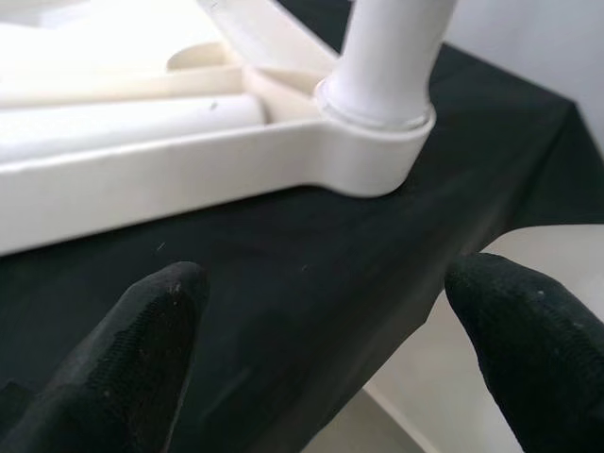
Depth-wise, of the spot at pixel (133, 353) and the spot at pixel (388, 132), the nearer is the spot at pixel (133, 353).
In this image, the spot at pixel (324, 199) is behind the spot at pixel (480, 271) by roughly 0.123 metres.
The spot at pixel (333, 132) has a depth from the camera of 0.188 metres.
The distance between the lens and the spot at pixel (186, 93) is 0.198 metres.
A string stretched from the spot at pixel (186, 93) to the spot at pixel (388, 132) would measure 0.104 metres.
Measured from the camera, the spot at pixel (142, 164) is 0.156 metres away.
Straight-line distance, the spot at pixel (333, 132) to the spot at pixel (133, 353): 0.147 metres.
